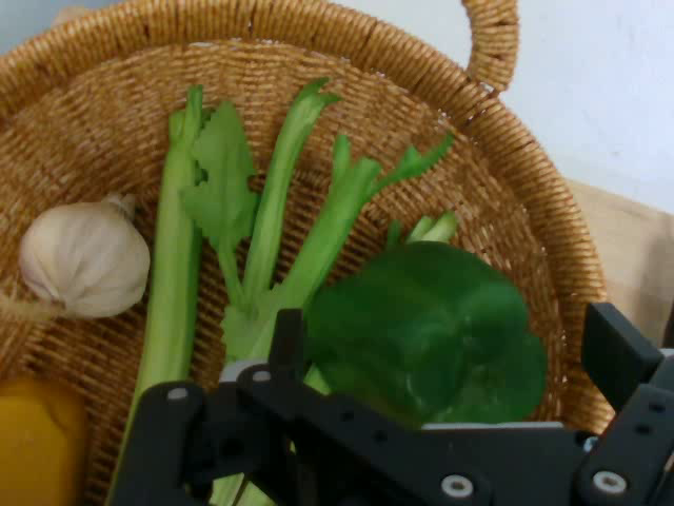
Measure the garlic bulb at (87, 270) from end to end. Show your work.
Physical size ≈ 4.2 cm
Edges: (73, 204), (97, 317)
Apparent size = √((97 − 73)² + (317 − 204)²) = 116 px
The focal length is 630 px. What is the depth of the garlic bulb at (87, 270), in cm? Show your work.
Depth = focal length × physical size ÷ apparent size = 630 × 4.2 ÷ 116 = 22.8 cm
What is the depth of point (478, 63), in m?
0.236
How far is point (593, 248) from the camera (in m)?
0.237
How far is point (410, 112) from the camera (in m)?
0.268
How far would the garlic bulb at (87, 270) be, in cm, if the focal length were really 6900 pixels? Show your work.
Depth = focal length × physical size ÷ apparent size = 6900 × 4.2 ÷ 116 = 249.8 cm
